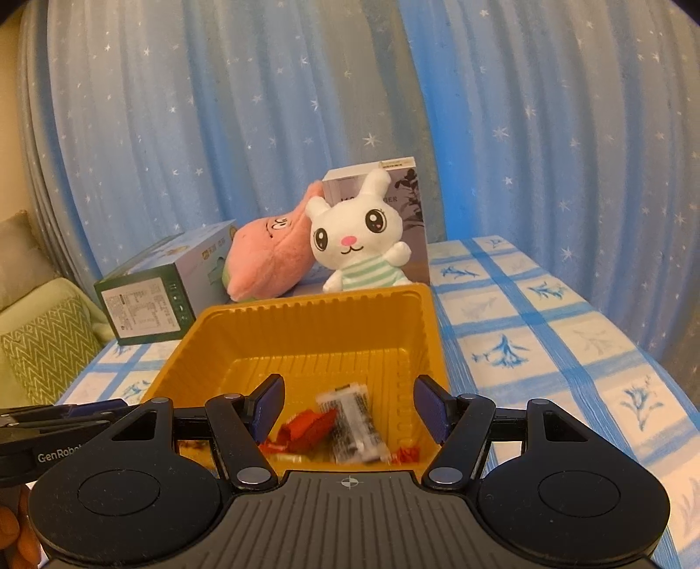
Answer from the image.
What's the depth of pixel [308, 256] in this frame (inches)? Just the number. 20.2
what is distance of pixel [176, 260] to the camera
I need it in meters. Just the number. 0.432
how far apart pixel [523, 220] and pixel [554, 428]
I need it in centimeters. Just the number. 64.2
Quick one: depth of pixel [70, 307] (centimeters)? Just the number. 90.1
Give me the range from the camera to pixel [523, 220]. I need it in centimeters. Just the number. 59.9
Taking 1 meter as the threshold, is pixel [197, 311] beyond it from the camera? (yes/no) No
